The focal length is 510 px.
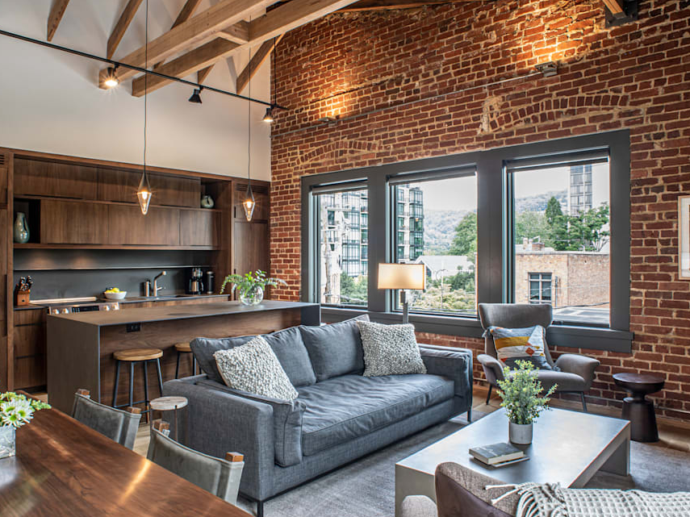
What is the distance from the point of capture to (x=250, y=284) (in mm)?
5000

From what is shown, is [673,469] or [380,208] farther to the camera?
[380,208]

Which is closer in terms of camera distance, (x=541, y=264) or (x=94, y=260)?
(x=541, y=264)

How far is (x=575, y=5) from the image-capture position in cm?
462

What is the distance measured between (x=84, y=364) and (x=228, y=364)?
156 cm

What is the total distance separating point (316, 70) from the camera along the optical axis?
6933 mm

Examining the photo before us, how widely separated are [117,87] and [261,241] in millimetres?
2693

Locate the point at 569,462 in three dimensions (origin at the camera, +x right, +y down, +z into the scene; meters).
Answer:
(1.11, 1.01, 2.48)

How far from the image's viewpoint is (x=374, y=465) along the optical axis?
335 cm

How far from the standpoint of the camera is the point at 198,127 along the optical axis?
6.95 m

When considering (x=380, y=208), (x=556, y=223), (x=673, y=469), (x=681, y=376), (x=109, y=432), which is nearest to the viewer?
(x=109, y=432)

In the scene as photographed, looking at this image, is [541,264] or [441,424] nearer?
[441,424]

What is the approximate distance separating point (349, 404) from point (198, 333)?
1938 millimetres

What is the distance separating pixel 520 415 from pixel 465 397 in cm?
152

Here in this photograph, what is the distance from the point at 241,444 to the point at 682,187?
152 inches

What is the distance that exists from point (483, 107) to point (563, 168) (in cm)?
104

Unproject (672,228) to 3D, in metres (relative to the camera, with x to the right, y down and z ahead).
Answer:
(2.70, -0.25, 4.10)

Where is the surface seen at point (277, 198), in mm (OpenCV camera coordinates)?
(-989, -874, 7553)

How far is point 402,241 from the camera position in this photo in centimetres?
618

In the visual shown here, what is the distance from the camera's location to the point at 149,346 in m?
4.37

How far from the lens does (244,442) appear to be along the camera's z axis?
2.75 meters

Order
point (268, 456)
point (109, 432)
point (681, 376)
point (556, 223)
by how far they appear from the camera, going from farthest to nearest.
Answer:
point (556, 223)
point (681, 376)
point (268, 456)
point (109, 432)

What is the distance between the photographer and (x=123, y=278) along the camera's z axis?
671 cm
